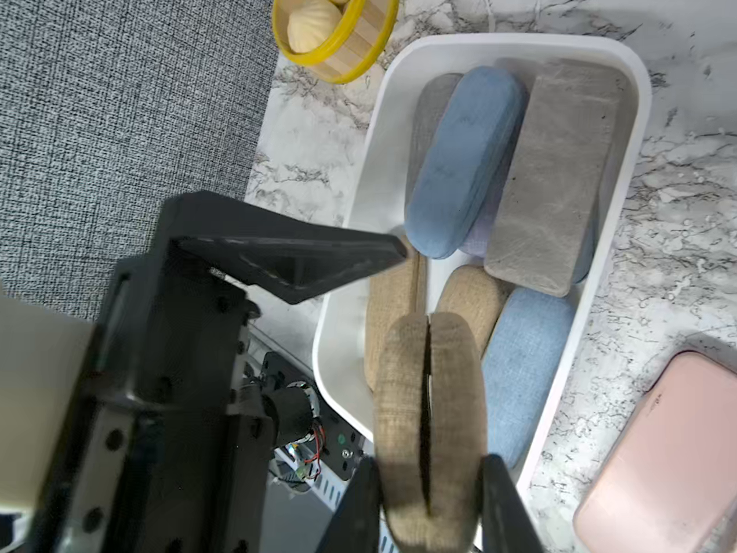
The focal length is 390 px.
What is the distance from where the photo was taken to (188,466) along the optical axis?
0.483ft

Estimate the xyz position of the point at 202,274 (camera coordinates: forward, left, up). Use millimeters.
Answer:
(155, 59, 1)

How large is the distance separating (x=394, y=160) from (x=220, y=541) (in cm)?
34.3

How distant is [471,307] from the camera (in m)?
0.351

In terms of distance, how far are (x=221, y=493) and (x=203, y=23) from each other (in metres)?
0.672

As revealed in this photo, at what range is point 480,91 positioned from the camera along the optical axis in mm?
318

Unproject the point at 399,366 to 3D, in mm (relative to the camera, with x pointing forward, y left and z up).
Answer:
(100, -9, -21)

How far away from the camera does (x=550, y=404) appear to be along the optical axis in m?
0.269

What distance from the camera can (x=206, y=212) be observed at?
0.148 metres

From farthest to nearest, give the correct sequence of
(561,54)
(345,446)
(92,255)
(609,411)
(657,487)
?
1. (92,255)
2. (345,446)
3. (609,411)
4. (561,54)
5. (657,487)

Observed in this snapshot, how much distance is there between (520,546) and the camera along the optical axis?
6.4cm

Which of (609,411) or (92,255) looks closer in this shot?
(609,411)

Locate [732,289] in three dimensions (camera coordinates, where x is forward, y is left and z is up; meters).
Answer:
(0.249, -0.270, -0.009)

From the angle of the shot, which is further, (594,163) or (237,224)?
(594,163)

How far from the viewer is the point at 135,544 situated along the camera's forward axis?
132 mm

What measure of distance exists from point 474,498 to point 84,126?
26.98 inches

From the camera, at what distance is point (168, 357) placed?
14.1cm

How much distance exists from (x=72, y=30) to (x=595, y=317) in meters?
0.694

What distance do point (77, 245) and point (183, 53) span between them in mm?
304

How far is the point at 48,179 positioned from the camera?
1.928 feet

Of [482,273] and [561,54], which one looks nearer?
[561,54]

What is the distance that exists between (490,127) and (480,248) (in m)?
0.099

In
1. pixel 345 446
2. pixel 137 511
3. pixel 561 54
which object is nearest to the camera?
pixel 137 511
